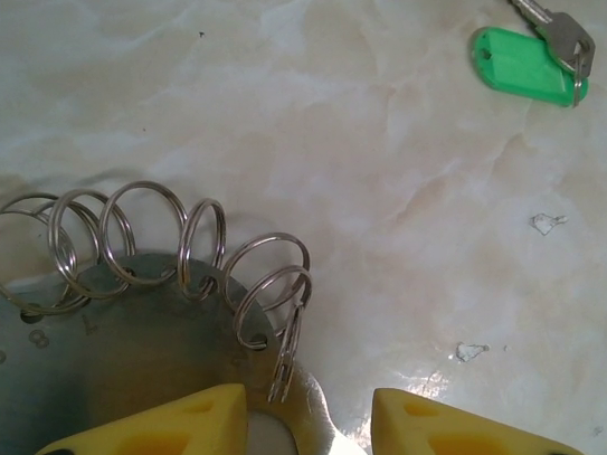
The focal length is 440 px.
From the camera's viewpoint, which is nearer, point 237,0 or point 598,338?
point 237,0

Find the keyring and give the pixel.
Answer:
(123,322)

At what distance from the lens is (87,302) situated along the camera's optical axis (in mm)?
95

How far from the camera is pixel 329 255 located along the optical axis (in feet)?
0.385

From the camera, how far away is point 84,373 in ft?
0.305

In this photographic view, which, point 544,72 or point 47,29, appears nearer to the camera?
point 47,29

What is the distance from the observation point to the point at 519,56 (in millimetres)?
147

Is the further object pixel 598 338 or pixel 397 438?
pixel 598 338

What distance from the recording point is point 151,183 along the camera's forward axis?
104 millimetres

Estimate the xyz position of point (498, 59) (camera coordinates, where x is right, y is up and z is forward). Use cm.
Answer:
(6.3, 5.4, 14.3)

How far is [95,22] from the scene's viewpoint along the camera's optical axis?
0.106 metres

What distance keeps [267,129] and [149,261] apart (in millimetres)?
45

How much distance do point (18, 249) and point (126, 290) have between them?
0.94 inches

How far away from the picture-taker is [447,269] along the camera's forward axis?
12.9 centimetres

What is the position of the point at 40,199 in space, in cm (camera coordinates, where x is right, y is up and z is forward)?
(-5.8, 0.6, 9.7)

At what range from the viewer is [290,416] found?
0.351 ft

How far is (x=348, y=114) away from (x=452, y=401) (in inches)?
3.44

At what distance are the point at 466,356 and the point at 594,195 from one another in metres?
0.079
